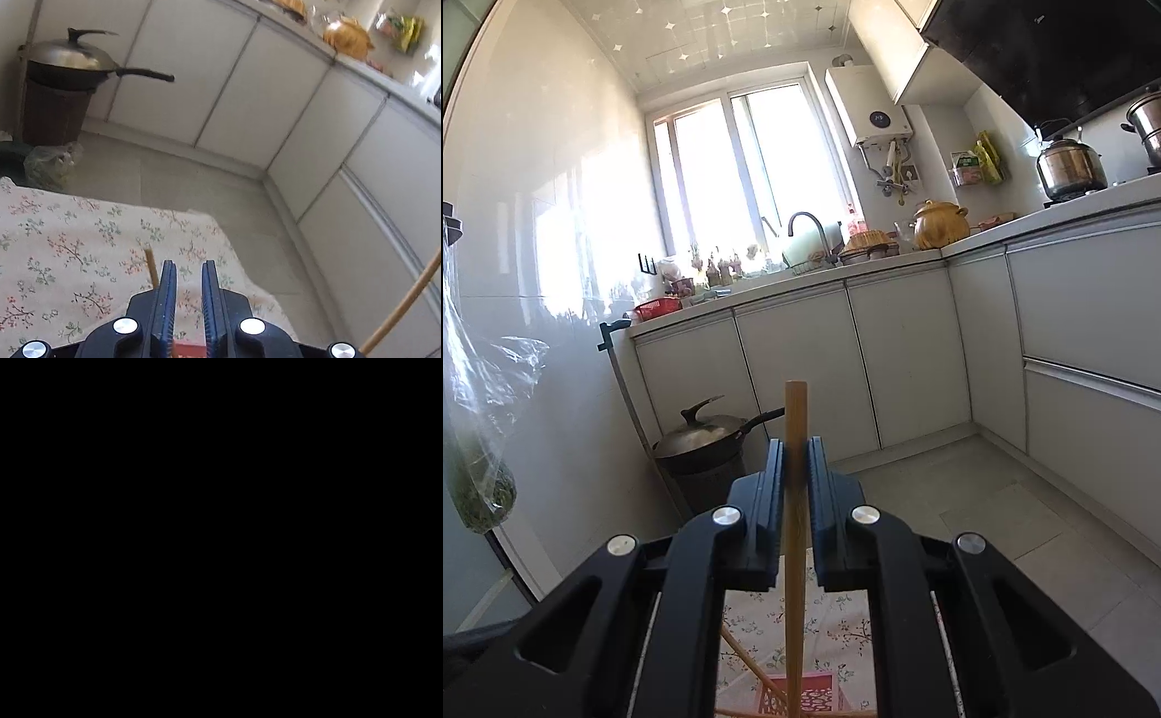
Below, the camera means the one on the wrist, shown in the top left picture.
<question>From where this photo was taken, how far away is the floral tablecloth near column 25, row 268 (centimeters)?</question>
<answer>33 cm.</answer>
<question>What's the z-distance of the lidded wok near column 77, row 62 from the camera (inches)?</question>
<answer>28 in.</answer>
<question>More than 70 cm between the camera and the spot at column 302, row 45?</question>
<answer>Yes.</answer>
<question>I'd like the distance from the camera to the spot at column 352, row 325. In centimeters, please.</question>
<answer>80 cm.</answer>
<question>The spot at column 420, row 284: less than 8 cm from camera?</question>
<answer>No.</answer>
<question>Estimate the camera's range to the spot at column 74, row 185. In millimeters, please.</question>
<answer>885 mm.</answer>
